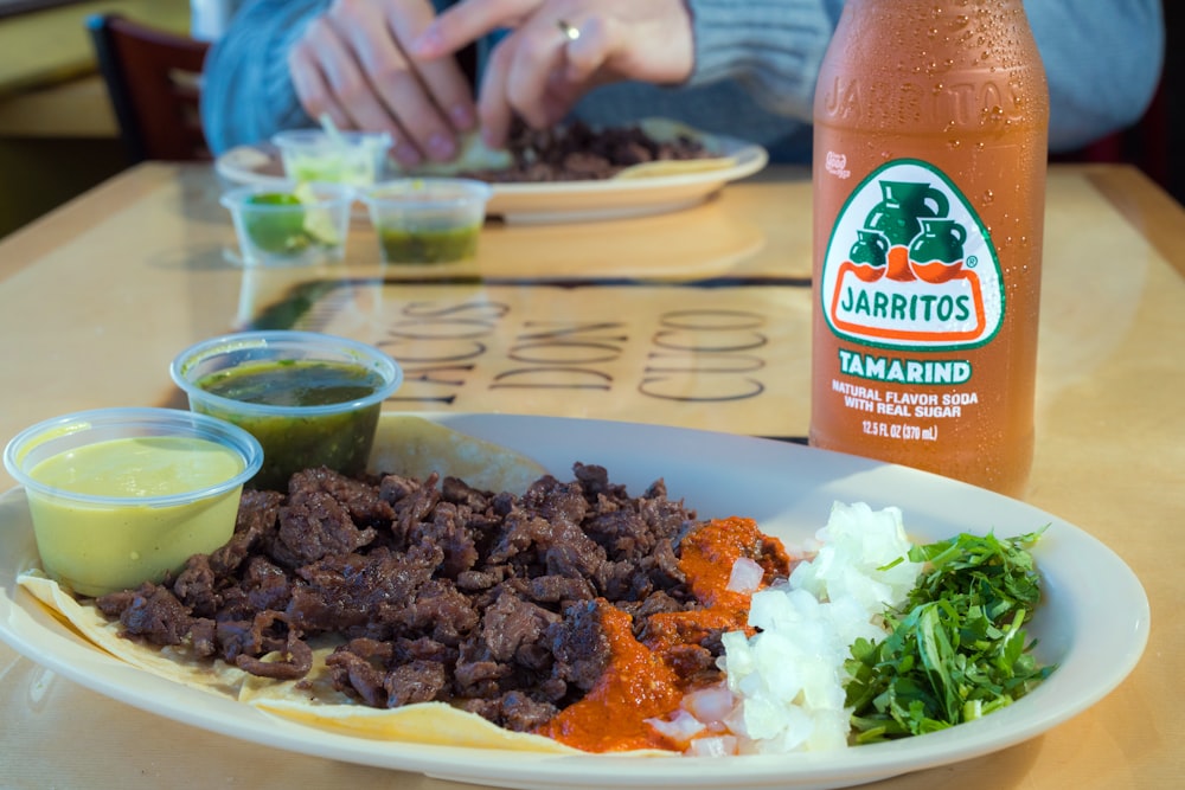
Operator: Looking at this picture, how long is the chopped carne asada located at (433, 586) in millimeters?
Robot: I'd guess 149 mm.
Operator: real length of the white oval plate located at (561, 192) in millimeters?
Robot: around 262 mm
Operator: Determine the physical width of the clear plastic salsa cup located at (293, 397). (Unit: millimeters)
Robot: 64 mm wide.
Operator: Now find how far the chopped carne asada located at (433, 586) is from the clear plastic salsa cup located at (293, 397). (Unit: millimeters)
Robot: My estimate is 122 mm.
